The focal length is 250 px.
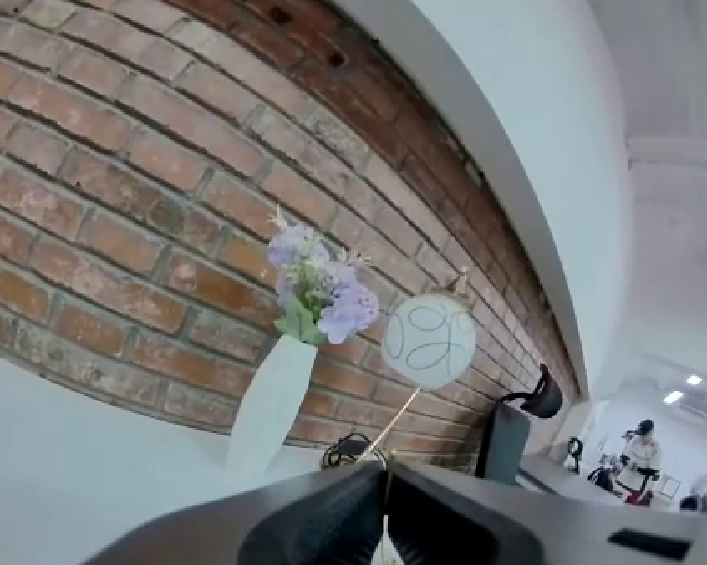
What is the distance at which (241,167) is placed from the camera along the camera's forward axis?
1.133 ft

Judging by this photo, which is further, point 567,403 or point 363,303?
point 567,403

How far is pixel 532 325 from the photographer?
84.2 cm

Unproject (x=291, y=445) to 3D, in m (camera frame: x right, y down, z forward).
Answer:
(-0.127, 0.305, 0.416)

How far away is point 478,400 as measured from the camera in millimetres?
736

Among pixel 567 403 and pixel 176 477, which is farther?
pixel 567 403

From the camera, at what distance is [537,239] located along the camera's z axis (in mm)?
580

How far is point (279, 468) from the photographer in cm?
33.3

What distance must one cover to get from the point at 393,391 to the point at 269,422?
12.52 inches

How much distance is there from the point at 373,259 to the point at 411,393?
0.339m

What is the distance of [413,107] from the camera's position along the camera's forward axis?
18.15 inches

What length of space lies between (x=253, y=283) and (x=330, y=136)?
0.260 metres

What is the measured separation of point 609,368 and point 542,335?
2.050m

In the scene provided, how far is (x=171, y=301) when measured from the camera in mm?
317

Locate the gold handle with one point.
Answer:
[385,487]

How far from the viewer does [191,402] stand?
13.08 inches

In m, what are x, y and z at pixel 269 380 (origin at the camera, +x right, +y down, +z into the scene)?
(-0.107, 0.118, 0.293)

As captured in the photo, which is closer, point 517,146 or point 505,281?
point 517,146
